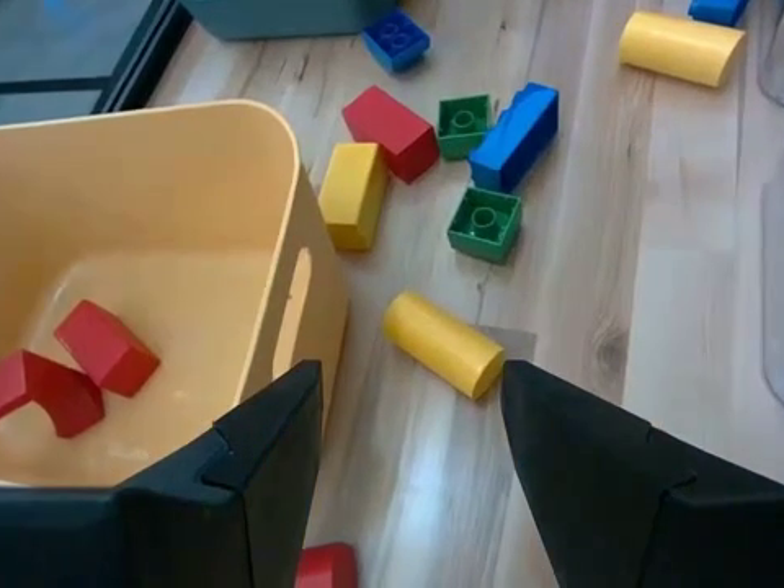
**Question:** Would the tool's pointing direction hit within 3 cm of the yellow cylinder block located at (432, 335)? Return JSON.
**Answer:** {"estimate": false}

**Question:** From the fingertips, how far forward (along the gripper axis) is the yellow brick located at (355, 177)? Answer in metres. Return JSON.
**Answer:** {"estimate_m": 0.24}

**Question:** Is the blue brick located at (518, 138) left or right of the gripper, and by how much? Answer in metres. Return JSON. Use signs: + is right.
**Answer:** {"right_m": 0.08}

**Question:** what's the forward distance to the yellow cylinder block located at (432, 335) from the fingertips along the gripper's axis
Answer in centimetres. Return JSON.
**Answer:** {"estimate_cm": 15}

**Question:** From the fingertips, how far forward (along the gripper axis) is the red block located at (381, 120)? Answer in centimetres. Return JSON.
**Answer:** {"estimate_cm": 26}

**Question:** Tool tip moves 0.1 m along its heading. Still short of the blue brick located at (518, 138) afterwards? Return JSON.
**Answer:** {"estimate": true}

